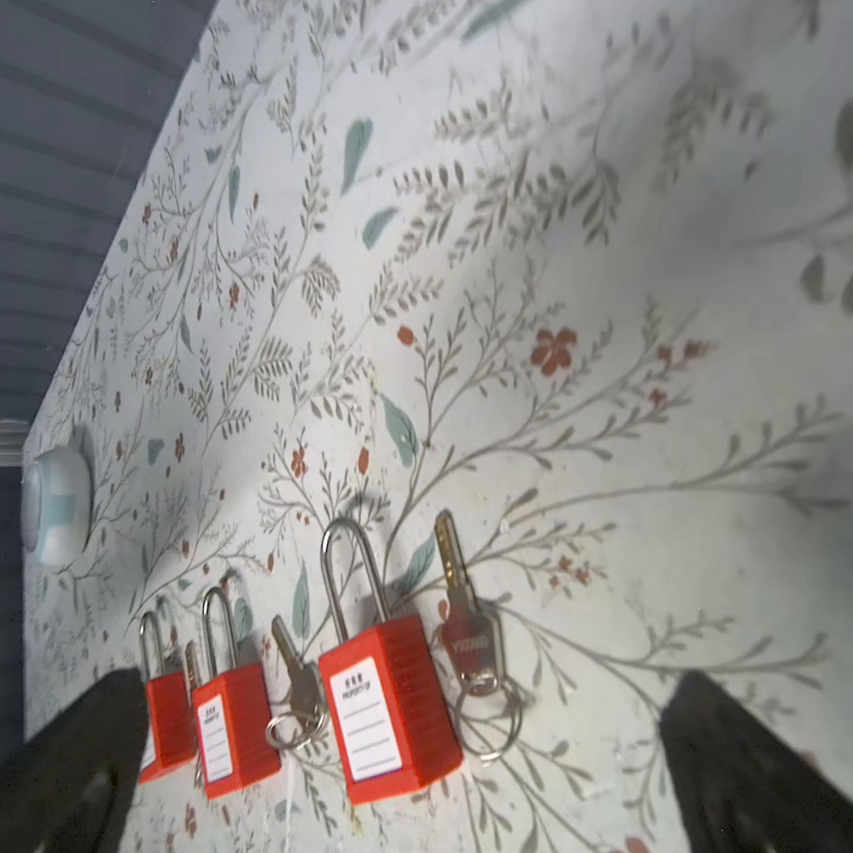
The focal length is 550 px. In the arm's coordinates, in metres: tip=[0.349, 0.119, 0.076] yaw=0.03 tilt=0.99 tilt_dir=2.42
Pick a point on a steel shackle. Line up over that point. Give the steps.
Steel shackle: at (341, 522)
Spot straight below the gripper: (609, 625)
Offset right in the picture: about -0.101 m
Offset up in the picture: about 0.019 m
Picture right, in the arm's axes = (cos(yaw), sin(yaw)) = (cos(0.03), sin(0.03)) = (1.000, 0.030)
Picture up, in the arm's axes = (-sin(yaw), cos(yaw)) = (-0.030, 1.000)
Move = offset right * picture right + offset up * picture up = -0.101 * (1.000, 0.030) + 0.019 * (-0.030, 1.000) = (-0.102, 0.016) m
New position = tip + move = (0.349, 0.119) + (-0.102, 0.016) = (0.247, 0.135) m
Length of the move = sqrt((-0.102)^2 + 0.016^2) = 0.103 m
Already lined up (within 0.02 m)? 0.103 >= 0.02, so no
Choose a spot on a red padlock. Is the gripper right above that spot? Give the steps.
Red padlock: at (395, 735)
Spot straight below the gripper: (609, 625)
Offset right in the picture: about -0.061 m
Offset up in the picture: about -0.038 m
Picture right, in the arm's axes = (cos(yaw), sin(yaw)) = (cos(0.03), sin(0.03)) = (1.000, 0.030)
Picture up, in the arm's axes = (-sin(yaw), cos(yaw)) = (-0.030, 1.000)
Move = offset right * picture right + offset up * picture up = -0.061 * (1.000, 0.030) + (-0.038) * (-0.030, 1.000) = (-0.060, -0.040) m
New position = tip + move = (0.349, 0.119) + (-0.060, -0.040) = (0.289, 0.079) m
Length of the move = sqrt((-0.060)^2 + (-0.040)^2) = 0.072 m
Lined up (within 0.02 m)? 0.072 >= 0.02, so no
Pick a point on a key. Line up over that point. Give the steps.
Key: at (471, 637)
Spot straight below the gripper: (609, 625)
Offset right in the picture: about -0.044 m
Offset up in the picture: about -0.011 m
Picture right, in the arm's axes = (cos(yaw), sin(yaw)) = (cos(0.03), sin(0.03)) = (1.000, 0.030)
Picture up, in the arm's axes = (-sin(yaw), cos(yaw)) = (-0.030, 1.000)
Move = offset right * picture right + offset up * picture up = -0.044 * (1.000, 0.030) + (-0.011) * (-0.030, 1.000) = (-0.044, -0.012) m
New position = tip + move = (0.349, 0.119) + (-0.044, -0.012) = (0.305, 0.107) m
Length of the move = sqrt((-0.044)^2 + (-0.012)^2) = 0.046 m
Already lined up (within 0.02 m)? 0.046 >= 0.02, so no
